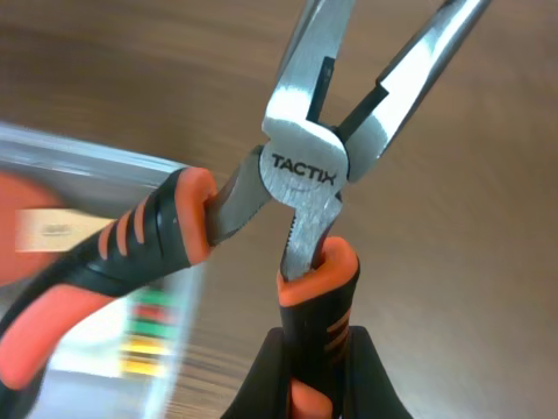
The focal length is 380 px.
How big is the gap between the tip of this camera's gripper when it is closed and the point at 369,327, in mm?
245

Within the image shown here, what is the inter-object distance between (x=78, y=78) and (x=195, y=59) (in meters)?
0.102

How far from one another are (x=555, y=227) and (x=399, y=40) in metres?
0.221

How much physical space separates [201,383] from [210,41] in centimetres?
29.5

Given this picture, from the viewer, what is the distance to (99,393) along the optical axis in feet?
1.059

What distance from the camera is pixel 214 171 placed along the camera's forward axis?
33.1 centimetres

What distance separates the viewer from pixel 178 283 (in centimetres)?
31.8

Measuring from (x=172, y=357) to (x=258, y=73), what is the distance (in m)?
0.253

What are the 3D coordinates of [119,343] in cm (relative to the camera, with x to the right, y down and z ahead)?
(-12.0, 10.1, 29.4)

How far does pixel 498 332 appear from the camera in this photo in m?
0.316

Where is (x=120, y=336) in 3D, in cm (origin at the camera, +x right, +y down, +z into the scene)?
(-11.9, 9.6, 29.4)

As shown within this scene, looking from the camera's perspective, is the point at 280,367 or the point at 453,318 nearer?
the point at 280,367

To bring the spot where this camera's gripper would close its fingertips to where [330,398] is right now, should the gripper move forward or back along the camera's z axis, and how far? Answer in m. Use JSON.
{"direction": "back", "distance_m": 0.032}

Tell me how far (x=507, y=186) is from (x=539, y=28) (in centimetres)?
15.5

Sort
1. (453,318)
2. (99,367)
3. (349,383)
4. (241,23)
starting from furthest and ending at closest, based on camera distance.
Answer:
(241,23) > (453,318) > (99,367) > (349,383)

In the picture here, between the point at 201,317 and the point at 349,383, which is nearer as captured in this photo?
the point at 349,383

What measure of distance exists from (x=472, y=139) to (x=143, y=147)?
11.47 inches

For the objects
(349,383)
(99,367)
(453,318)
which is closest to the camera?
(349,383)

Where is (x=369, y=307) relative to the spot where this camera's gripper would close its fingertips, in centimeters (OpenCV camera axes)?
(7.1, 5.0, 22.6)

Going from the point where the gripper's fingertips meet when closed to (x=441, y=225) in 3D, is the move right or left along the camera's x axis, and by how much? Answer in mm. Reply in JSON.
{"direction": "right", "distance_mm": 136}

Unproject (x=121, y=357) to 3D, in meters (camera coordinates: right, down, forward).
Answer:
(-0.119, 0.113, 0.296)

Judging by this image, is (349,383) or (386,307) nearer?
(349,383)

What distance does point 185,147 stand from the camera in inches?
13.13

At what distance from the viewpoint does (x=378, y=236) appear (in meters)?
0.324

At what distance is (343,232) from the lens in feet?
1.067

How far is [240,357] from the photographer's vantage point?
0.321m

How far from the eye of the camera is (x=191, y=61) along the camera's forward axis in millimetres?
338
